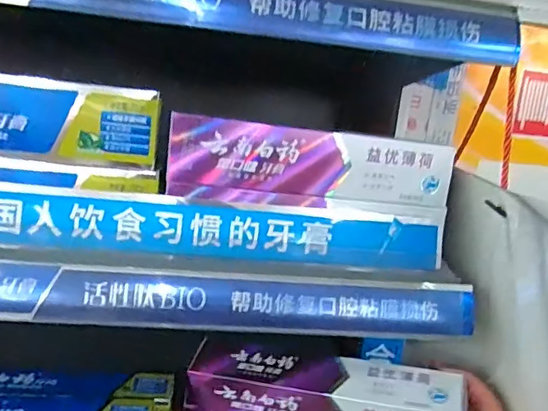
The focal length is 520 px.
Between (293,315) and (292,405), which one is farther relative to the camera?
(292,405)

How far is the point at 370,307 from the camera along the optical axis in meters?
0.375

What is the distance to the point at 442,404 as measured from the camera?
0.380 metres

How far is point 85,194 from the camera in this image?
0.362 metres

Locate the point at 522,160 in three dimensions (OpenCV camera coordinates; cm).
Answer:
(30.5, -5.5, 63.6)

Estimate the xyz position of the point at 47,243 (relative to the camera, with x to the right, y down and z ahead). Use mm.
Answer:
(-155, 26, 354)

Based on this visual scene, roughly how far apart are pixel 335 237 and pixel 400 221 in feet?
0.175

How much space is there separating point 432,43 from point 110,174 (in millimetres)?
235

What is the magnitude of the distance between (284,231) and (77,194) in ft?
0.488

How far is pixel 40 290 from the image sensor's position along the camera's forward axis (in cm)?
34.2

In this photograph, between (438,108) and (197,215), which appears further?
(438,108)

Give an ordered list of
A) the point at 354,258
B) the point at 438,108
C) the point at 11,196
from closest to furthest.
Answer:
the point at 11,196 → the point at 354,258 → the point at 438,108

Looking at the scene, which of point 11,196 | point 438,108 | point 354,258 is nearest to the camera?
point 11,196

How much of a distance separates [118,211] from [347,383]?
21.7 cm

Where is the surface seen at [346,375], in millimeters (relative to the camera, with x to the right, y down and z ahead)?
(57, 134, 409)

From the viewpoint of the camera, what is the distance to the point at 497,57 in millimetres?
346

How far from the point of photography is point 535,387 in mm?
366

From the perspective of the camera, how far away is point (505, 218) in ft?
1.234

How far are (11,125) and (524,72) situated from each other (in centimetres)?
55.8

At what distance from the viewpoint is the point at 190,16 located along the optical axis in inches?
12.46

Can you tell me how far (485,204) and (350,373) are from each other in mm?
168

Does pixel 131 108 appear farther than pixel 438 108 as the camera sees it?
No

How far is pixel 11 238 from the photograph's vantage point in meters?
0.351
